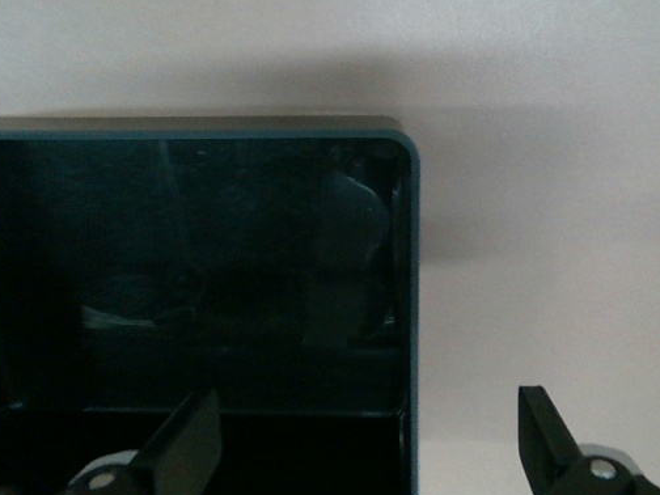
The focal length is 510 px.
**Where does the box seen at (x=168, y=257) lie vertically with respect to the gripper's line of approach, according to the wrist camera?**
Should be 7mm up.

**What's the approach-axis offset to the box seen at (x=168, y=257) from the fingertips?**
Roughly 183mm ahead of the tips.

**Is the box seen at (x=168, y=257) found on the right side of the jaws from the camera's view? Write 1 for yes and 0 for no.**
0

